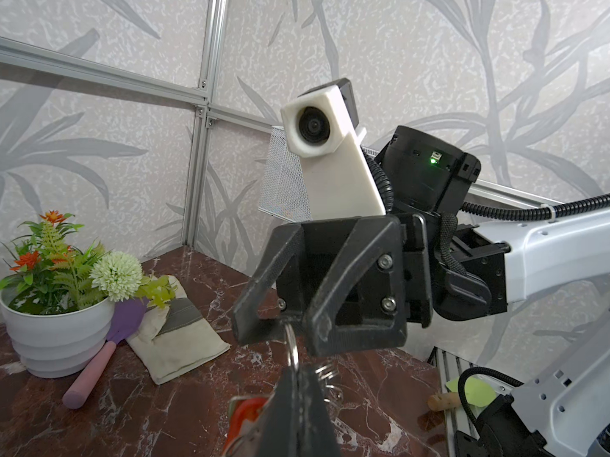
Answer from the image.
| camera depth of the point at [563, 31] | 49.8 cm |
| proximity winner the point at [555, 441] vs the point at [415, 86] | The point at [555, 441] |
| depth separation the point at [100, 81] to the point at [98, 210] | 11.1 cm |
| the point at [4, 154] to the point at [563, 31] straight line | 93.8 cm |
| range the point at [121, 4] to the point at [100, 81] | 14.5 cm |
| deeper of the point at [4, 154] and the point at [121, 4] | The point at [121, 4] |
